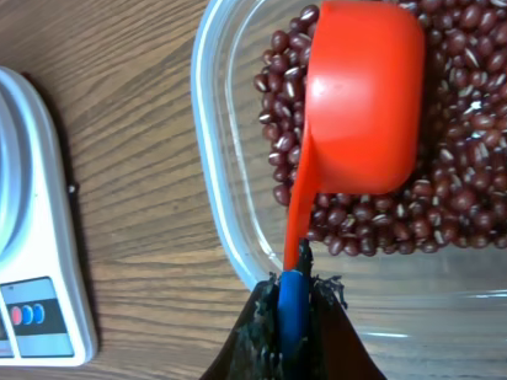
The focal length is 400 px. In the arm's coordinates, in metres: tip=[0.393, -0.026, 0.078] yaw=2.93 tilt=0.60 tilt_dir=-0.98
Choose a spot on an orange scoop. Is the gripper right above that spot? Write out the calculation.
Orange scoop: pixel (359, 145)
Where the gripper would land: (369, 253)
Error right in the picture ≈ 0.005 m (as if seen from straight overhead; perspective puts the point's pixel left of the landing spot)
Error up in the picture ≈ 0.038 m
Picture right, in the arm's axes = (cos(yaw), sin(yaw)) = (cos(2.93), sin(2.93)) = (-0.978, 0.210)
Picture up, in the arm's axes = (-sin(yaw), cos(yaw)) = (-0.210, -0.978)
Move = error right * picture right + error up * picture up = 0.005 * (-0.978, 0.210) + 0.038 * (-0.210, -0.978) = (-0.013, -0.036) m
Target = tip + move = (0.393, -0.026) + (-0.013, -0.036) = (0.380, -0.062) m
Length of the move = sqrt((-0.013)^2 + (-0.036)^2) = 0.038 m
Lined up (within 0.02 m)? 0.038 >= 0.02, so no
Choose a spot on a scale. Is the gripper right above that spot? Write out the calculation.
Scale: pixel (15, 287)
Where the gripper would land: (369, 253)
Error right in the picture ≈ -0.262 m
Error up in the picture ≈ -0.062 m
Picture right, in the arm's axes = (cos(yaw), sin(yaw)) = (cos(2.93), sin(2.93)) = (-0.978, 0.210)
Picture up, in the arm's axes = (-sin(yaw), cos(yaw)) = (-0.210, -0.978)
Move = error right * picture right + error up * picture up = -0.262 * (-0.978, 0.210) + (-0.062) * (-0.210, -0.978) = (0.269, 0.006) m
Target = tip + move = (0.393, -0.026) + (0.269, 0.006) = (0.662, -0.020) m
Length of the move = sqrt(0.269^2 + 0.006^2) = 0.269 m
Lined up (within 0.02 m)? 0.269 >= 0.02, so no
